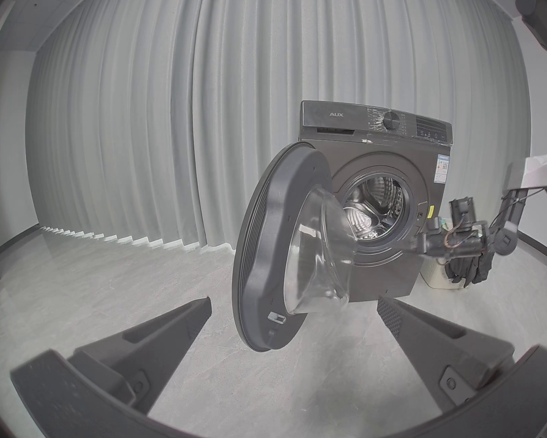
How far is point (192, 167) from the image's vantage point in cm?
106.1

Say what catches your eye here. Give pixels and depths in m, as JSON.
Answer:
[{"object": "machine", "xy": [373, 187], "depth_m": 0.812}]

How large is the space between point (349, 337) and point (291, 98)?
4.044 feet

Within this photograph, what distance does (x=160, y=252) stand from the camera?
124.0cm

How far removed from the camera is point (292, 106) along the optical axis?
91.1 cm

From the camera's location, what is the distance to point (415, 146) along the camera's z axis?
47.3 centimetres

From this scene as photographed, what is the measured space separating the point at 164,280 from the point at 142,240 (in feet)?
2.133

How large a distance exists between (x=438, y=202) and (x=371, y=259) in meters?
0.369

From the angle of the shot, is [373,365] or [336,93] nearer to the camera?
[373,365]

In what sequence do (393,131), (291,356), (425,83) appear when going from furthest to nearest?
1. (425,83)
2. (291,356)
3. (393,131)

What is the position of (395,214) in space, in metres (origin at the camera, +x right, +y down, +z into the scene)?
(0.537, -0.016, 0.680)

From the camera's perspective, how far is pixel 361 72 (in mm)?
786

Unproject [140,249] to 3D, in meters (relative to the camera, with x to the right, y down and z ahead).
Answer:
(-1.091, 0.258, 1.264)

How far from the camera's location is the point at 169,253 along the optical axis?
1233mm

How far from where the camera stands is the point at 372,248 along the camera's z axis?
2.116ft

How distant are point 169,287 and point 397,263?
117.9 cm

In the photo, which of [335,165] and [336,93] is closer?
[335,165]

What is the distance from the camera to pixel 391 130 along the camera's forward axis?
1.518ft
